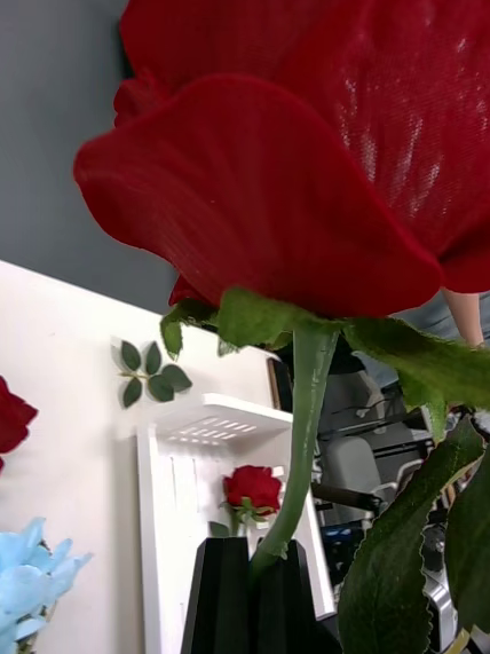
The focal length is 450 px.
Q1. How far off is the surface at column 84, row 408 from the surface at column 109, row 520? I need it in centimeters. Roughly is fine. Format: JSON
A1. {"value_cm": 13}

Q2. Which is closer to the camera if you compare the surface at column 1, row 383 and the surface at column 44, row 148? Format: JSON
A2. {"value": "surface at column 1, row 383"}

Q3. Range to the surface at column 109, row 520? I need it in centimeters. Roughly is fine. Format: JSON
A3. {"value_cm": 52}

